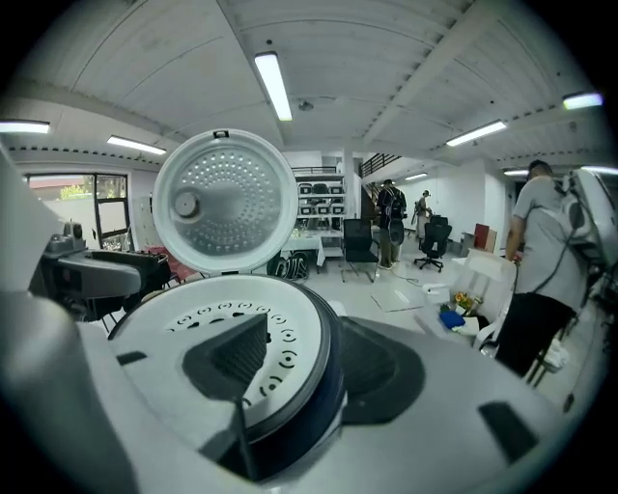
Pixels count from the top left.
The depth of the spot at pixel (411, 310) is 1.5 metres.
The z-distance from the camera to the spot at pixel (341, 244) is 3.6 metres.
distance from the spot at pixel (341, 244) to the spot at pixel (361, 148) is roughly 2.4 metres
